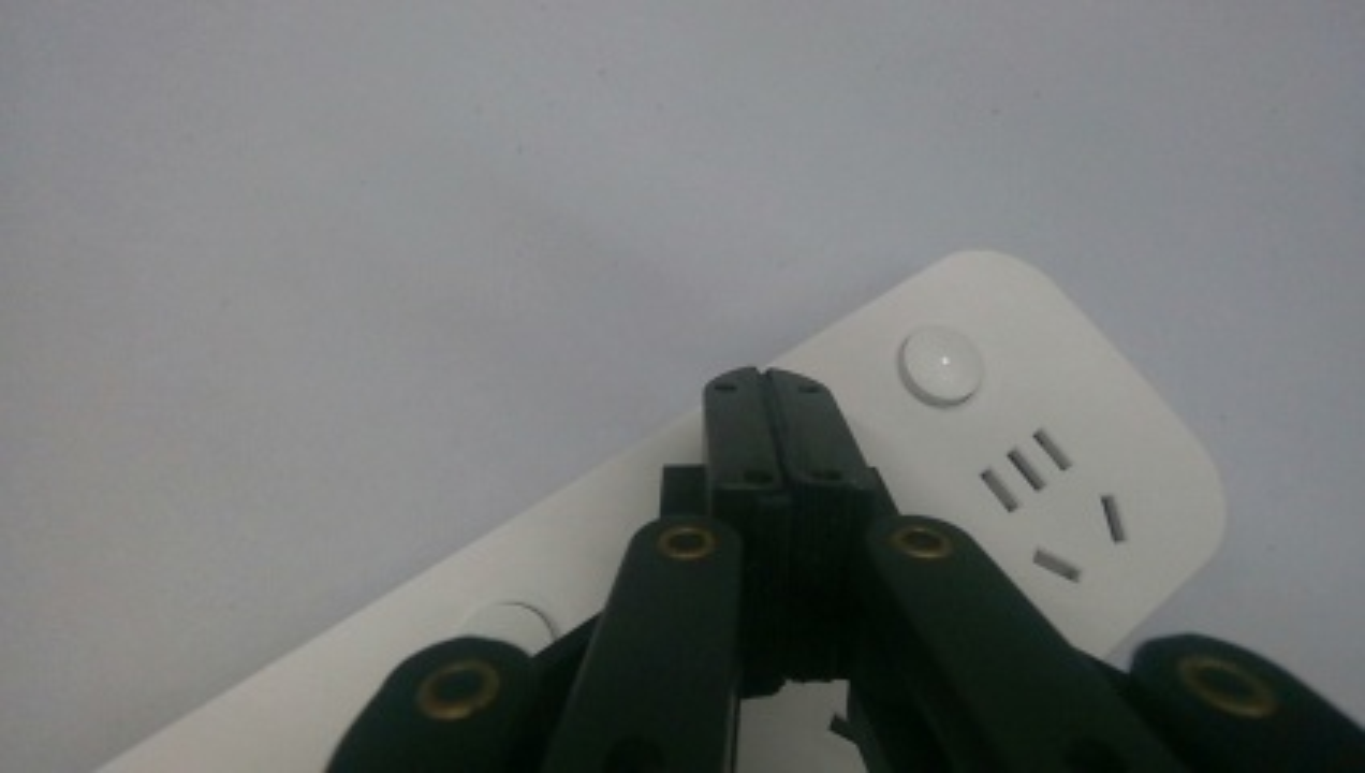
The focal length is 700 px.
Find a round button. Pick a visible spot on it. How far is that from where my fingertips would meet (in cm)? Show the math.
Where the fingertips would meet: at (736, 426), depth ≈ 11.2 cm
Round button: at (941, 359), depth ≈ 11.7 cm
Forward = object depth - fingertip depth = 11.7 - 11.2 = 0.5 cm
Right of the fingertips ≈ 3.5 cm
Down from the fingertips ≈ -1.1 cm
Straight-line distance = sqrt(forward^2 + right^2 + down^2) = sqrt(0.5^2 + 3.5^2 + (-1.1)^2) = 3.7 cm
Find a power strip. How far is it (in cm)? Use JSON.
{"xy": [1025, 442], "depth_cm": 11.4}
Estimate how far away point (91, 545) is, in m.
0.124
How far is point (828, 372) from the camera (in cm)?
11.7
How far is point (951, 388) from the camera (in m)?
0.115
